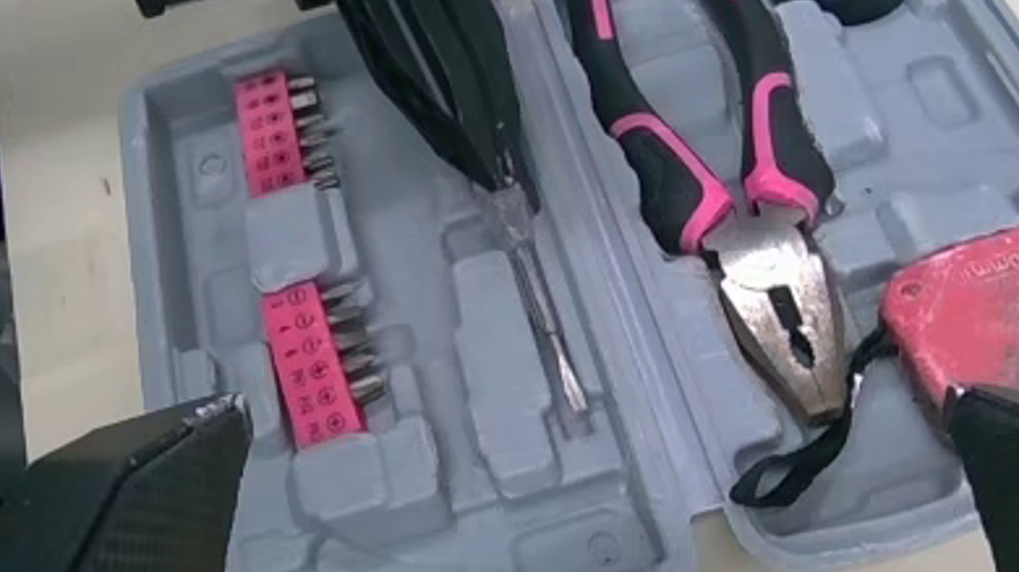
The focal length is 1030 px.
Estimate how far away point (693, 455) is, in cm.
23.5
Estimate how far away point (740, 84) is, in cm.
28.5
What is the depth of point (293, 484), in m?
0.254
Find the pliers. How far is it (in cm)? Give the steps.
Location: (774, 286)
Edges: (645, 217), (822, 155)
Size in pixels = sqrt((822 - 645)^2 + (217 - 155)^2) = 188 px
Actual size: about 4.9 cm
Depth = focal length * actual size / size in pixels = 1030 * 4.9 / 188 = 26.8 cm
